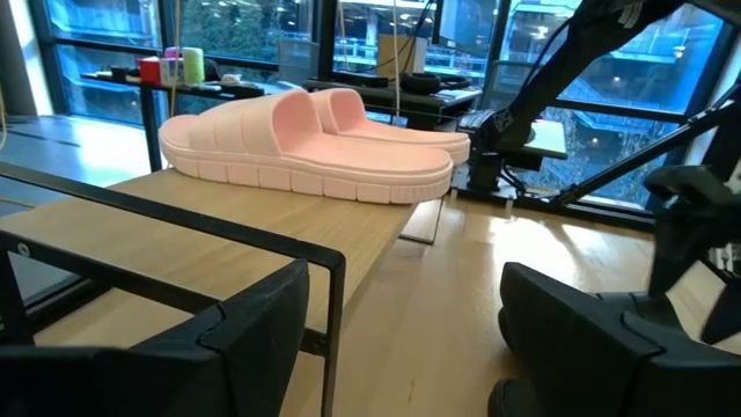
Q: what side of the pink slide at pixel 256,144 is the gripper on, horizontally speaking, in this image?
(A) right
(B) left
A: A
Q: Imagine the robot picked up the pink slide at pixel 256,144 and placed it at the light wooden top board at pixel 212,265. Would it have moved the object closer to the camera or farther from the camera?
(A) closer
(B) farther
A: A
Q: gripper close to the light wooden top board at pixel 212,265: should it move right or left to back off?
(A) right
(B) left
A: A
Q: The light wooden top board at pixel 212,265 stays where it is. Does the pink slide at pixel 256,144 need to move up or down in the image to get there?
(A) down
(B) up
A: A
